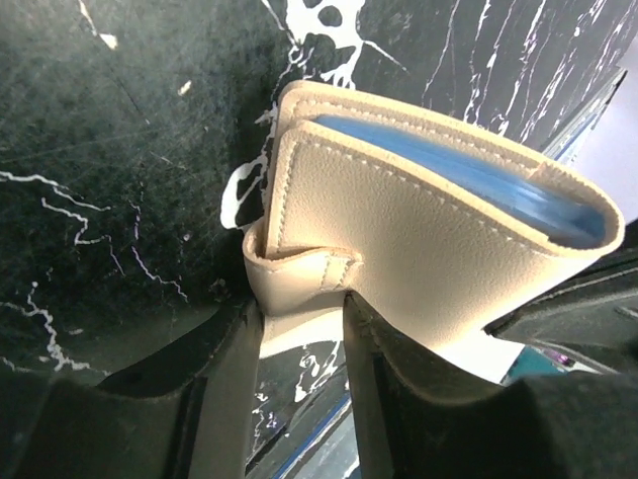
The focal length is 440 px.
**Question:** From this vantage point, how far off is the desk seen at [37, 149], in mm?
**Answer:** Looks like 70 millimetres.

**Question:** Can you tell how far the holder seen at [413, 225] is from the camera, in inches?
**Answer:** Estimated at 3.9 inches.

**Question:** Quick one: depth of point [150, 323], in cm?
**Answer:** Looks like 11.8 centimetres.

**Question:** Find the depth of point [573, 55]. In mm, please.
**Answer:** About 318 millimetres.

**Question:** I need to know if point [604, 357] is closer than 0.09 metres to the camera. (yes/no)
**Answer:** No.

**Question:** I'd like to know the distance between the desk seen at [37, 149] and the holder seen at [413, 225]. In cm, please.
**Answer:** Roughly 7.5 centimetres in a straight line.

